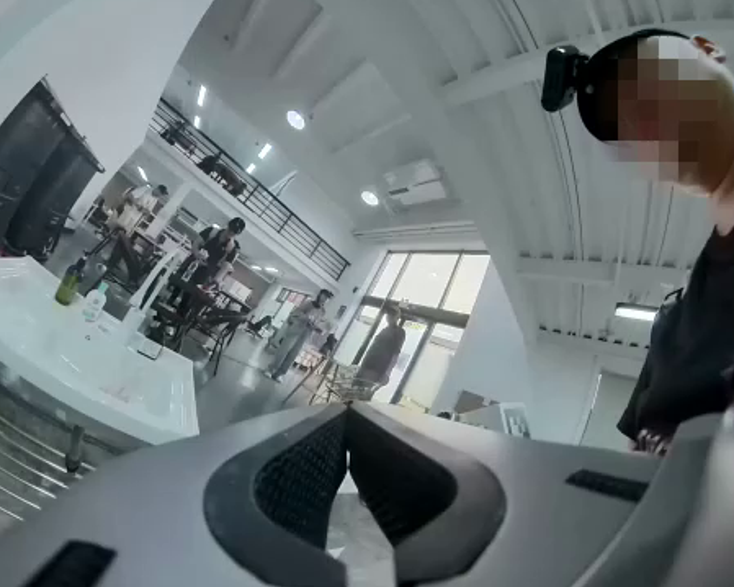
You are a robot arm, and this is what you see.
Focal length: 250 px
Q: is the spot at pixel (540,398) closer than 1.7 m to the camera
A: No
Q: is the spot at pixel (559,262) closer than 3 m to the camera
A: Yes
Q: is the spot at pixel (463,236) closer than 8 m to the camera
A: Yes
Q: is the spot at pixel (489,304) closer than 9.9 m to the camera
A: Yes
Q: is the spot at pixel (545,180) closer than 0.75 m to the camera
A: No
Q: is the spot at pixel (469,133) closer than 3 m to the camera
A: Yes
